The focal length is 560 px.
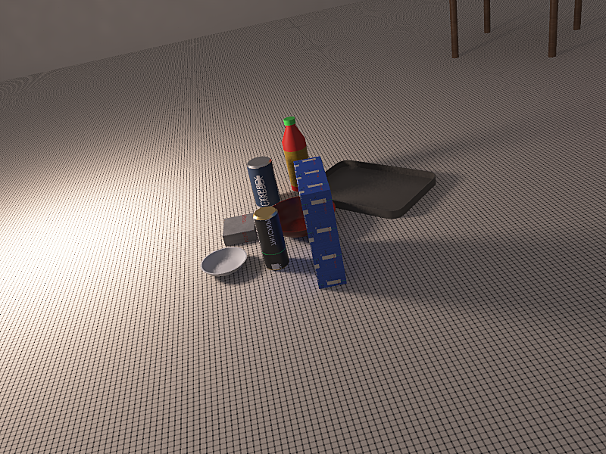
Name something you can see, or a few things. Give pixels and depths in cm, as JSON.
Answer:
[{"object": "tray", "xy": [377, 188], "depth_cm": 145.3}, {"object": "bottle", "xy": [293, 148], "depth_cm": 145.9}, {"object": "can", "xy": [263, 181], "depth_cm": 143.3}, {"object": "bowl", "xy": [223, 261], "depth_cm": 127.8}]

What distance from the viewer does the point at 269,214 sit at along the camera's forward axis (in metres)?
1.154

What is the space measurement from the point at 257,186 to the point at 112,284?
0.425 meters

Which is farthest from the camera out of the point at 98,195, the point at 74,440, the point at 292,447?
the point at 98,195

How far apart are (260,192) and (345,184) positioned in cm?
23.1

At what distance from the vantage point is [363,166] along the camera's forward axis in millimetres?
1569

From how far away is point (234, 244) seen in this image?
1.340m

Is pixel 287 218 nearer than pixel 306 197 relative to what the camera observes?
No

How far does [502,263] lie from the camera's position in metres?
1.092

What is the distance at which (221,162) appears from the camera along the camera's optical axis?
5.934ft

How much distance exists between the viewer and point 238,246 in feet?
4.370

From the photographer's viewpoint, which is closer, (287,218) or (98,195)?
(287,218)

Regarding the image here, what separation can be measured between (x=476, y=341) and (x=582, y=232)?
0.388 meters

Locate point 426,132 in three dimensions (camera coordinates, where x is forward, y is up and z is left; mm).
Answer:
(1713, 287, -377)

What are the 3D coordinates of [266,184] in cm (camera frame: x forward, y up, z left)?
(143.8, 10.9, 9.4)

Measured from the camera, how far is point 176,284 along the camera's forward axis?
1240mm

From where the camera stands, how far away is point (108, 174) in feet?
6.231

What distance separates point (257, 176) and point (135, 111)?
1321 millimetres
